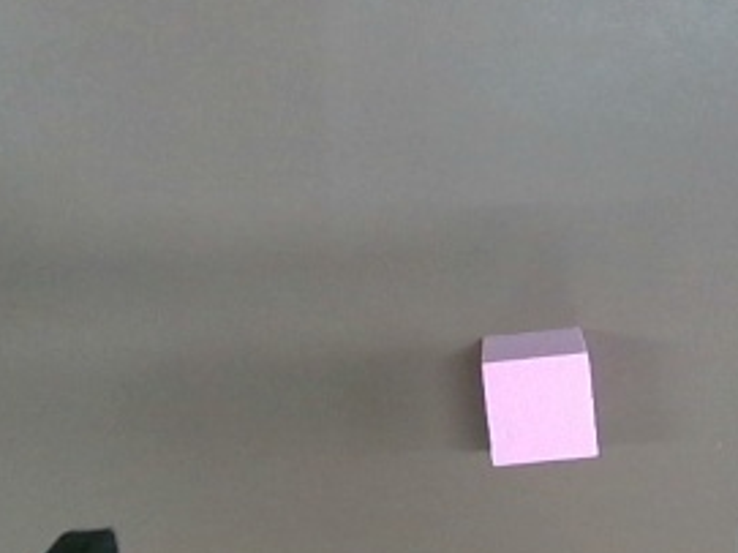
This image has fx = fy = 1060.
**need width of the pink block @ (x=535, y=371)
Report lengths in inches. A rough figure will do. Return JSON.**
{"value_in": 2}

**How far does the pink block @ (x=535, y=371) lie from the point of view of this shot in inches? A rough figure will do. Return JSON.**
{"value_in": 23}

